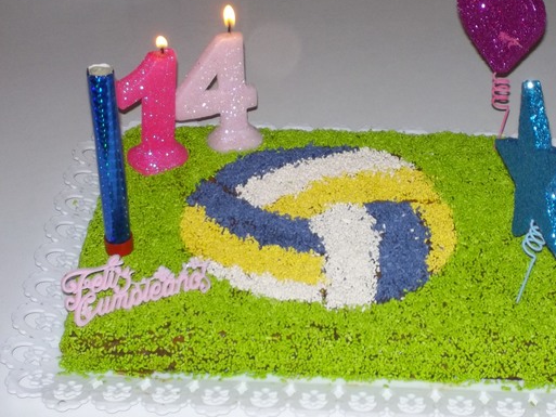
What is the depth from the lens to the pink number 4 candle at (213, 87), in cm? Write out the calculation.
Edge pixels: (225, 5), (241, 151)
Physical size across the line of sight: about 10.8 cm
Size in the image = sqrt((241 - 225)^2 + (151 - 5)^2) = 147 px
Focal length: about 1380 px
Depth = focal length * physical size / size in the image = 1380 * 10.8 / 147 = 101.4 cm
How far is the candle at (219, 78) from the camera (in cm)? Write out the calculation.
Edge pixels: (225, 5), (241, 151)
Physical size across the line of sight: about 10.8 cm
Size in the image = sqrt((241 - 225)^2 + (151 - 5)^2) = 147 px
Depth = focal length * physical size / size in the image = 1380 * 10.8 / 147 = 101.4 cm
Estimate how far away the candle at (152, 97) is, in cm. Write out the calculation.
Edge pixels: (156, 37), (171, 169)
Physical size across the line of sight: about 9.6 cm
Size in the image = sqrt((171 - 156)^2 + (169 - 37)^2) = 133 px
Depth = focal length * physical size / size in the image = 1380 * 9.6 / 133 = 99.6 cm
